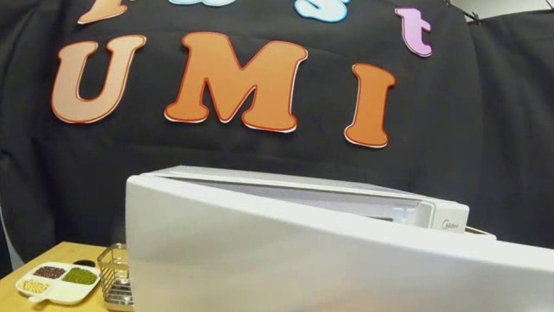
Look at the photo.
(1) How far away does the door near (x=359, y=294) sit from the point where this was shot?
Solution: approx. 11.5 cm
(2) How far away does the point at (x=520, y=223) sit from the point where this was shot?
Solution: approx. 70.3 cm
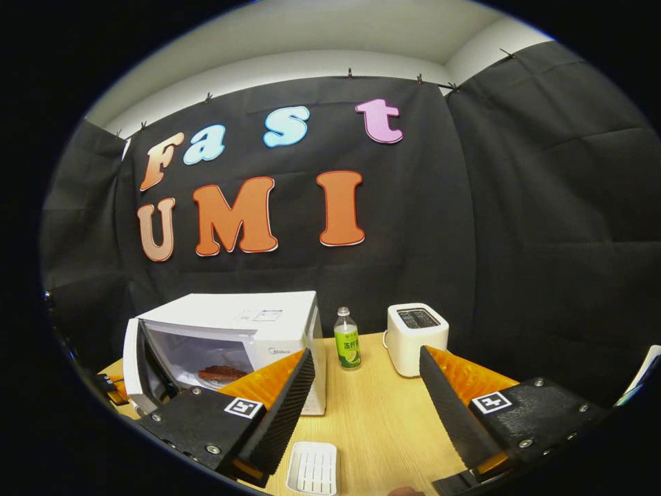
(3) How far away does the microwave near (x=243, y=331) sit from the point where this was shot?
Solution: approx. 33.0 cm
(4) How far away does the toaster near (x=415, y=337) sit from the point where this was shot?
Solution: approx. 40.6 cm
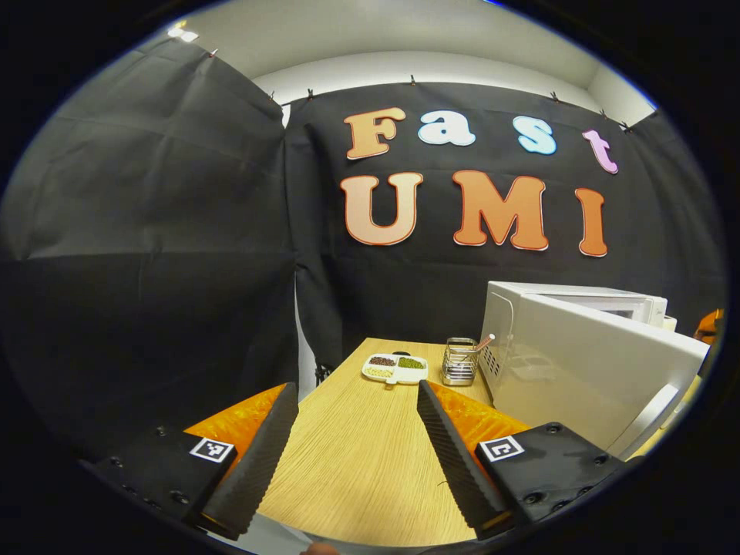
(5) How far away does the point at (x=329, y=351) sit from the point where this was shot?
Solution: approx. 109.0 cm
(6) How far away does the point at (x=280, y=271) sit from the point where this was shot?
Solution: approx. 92.3 cm
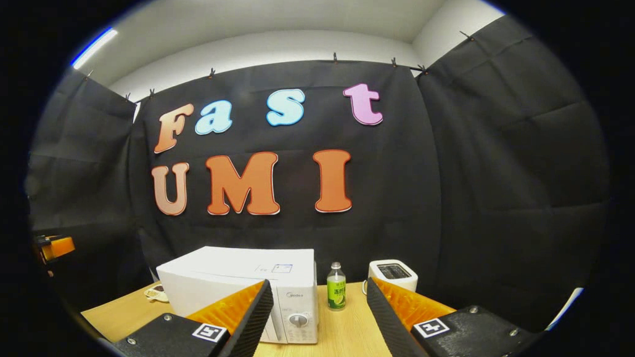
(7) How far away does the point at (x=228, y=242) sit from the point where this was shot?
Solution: approx. 81.5 cm
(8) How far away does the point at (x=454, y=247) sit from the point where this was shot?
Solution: approx. 73.1 cm
